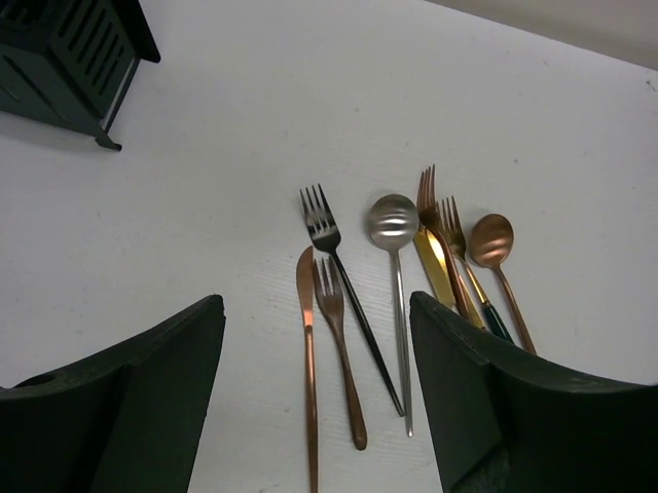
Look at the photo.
**Say whether the copper knife near [306, 340] is located less than 60 centimeters from the camera that shot this.**
Yes

**What's the depth of pixel [58, 333] in this frame in cm? Just the number.**
32.5

**Calculate the distance from the black container near [72, 62] to the copper knife near [306, 340]. In cm, please. Just the number.**
27.0

**If I'm looking through this camera, how far away is pixel [297, 301] in cm? Just the number.**
35.8

